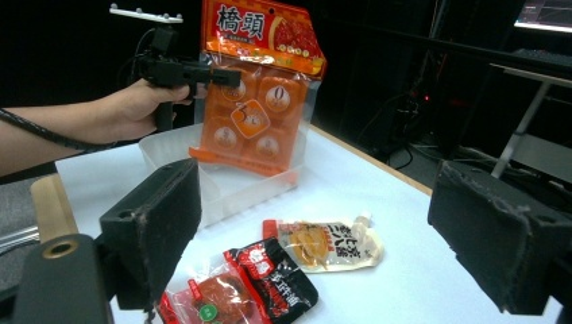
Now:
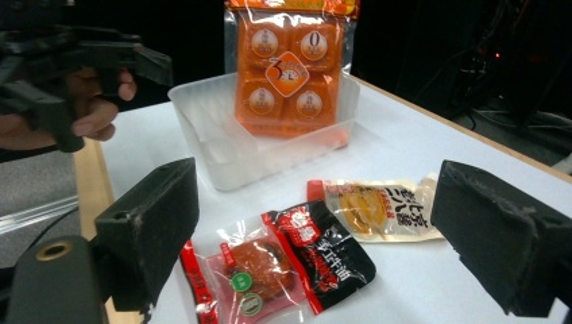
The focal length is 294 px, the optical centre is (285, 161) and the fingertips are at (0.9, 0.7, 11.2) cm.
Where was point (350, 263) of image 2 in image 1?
[298, 290]
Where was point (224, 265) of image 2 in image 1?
[192, 299]
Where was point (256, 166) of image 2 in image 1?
[219, 208]
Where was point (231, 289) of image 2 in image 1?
[199, 319]
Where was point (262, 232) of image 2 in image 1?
[224, 268]
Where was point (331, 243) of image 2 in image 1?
[282, 275]
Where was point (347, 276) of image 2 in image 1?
[295, 302]
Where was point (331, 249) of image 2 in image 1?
[282, 279]
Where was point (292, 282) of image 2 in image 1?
[250, 310]
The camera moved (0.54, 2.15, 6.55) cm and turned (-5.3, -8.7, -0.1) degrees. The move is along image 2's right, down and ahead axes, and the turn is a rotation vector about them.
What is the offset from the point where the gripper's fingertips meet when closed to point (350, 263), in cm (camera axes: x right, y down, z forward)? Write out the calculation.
Same point in image 1: (298, 290)
Lens distortion: small
With the camera's turn undone = (298, 290) rotated by (5.3, 8.7, 0.1) degrees = (342, 261)
Disparity in x = 342 - 350 = -8 px, too small to triangulate
Depth ~ 26.2 cm
Right of the camera = (x - centre x) * depth / focal length = (350 - 285) * 26.2 / 294 = 5.8 cm
Down from the camera = (y - centre y) * depth / focal length = (263 - 161) * 26.2 / 294 = 9.1 cm
Offset = (right, down, depth) - fingertips = (5.8, 9.1, 26.2) - (0.9, 0.7, 11.2) = (4.9, 8.4, 15.0) cm
Would closing now pinch that exact spot? no
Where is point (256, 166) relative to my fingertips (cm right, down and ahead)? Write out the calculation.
Same point in image 1: (219, 208)
Lens distortion: small
With the camera's turn undone = (219, 208) rotated by (5.3, 8.7, 0.1) degrees = (265, 180)
Disparity in y = 180 - 166 = 14 px
Pixels from centre = 180 - 161 = 19 px
Depth = (focal length * move down - pixels from centre * move ahead) / disparity = (294 * 2.15 - 19 * 6.55) / 14 = (632.1 - 124.45) / 14 = 507.65 / 14 = 36.3 cm
Right of the camera = (x - centre x) * depth / focal length = (256 - 285) * 36.3 / 294 = -3.6 cm
Down from the camera = (y - centre y) * depth / focal length = (166 - 161) * 36.3 / 294 = 0.6 cm
Offset = (right, down, depth) - fingertips = (-3.6, 0.6, 36.3) - (0.9, 0.7, 11.2) = (-4.5, -0.1, 25.1) cm
Would closing now pinch that exact spot? no
